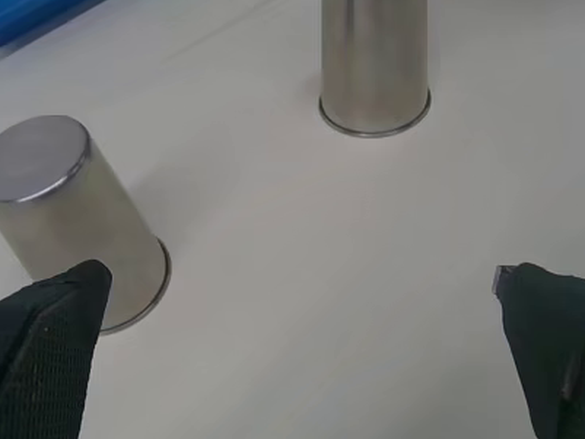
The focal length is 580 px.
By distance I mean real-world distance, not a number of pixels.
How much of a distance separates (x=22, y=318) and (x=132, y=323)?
0.182 meters

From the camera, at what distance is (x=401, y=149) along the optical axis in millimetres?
289

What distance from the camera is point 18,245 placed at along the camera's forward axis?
210 millimetres

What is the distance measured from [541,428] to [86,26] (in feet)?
1.339

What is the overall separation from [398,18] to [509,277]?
0.185 metres

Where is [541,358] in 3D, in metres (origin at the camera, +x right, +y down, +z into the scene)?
(0.036, 0.020, 0.086)

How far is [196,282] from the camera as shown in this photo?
25.4 cm

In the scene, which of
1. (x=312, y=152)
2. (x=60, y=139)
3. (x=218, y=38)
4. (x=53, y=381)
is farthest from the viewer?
(x=218, y=38)

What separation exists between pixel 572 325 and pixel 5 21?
41.2 centimetres

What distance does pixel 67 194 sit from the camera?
199 millimetres

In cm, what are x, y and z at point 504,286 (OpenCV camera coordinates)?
(3.6, 1.2, 10.1)

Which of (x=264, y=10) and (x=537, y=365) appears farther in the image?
(x=264, y=10)

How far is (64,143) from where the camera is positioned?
205 mm

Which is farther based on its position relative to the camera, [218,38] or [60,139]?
[218,38]

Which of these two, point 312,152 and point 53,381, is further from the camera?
point 312,152

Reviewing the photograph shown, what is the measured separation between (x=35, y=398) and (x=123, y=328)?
18.4 cm

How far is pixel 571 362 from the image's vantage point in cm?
7.8

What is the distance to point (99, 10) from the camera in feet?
1.376

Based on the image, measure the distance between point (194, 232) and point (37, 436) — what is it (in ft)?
0.679

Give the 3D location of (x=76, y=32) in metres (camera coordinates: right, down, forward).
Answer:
(-0.155, -0.134, 0.406)

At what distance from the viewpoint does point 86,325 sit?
88 mm

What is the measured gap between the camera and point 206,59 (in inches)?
14.23

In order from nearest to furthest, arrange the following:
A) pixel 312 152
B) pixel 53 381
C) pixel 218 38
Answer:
pixel 53 381 < pixel 312 152 < pixel 218 38
